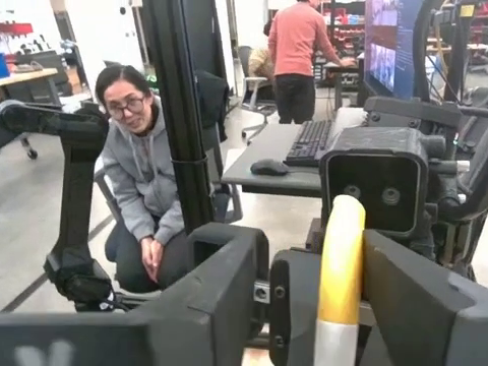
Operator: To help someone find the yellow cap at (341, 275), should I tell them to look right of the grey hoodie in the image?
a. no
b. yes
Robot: b. yes
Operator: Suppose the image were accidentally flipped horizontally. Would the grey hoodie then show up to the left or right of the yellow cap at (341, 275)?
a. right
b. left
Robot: a. right
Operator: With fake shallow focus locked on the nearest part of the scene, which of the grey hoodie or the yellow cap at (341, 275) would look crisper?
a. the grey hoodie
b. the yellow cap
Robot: b. the yellow cap
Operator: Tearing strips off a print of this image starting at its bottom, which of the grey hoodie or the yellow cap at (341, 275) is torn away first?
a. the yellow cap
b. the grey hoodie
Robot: a. the yellow cap
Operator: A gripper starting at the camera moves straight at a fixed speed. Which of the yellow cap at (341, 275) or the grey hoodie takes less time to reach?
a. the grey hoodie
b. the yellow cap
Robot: b. the yellow cap
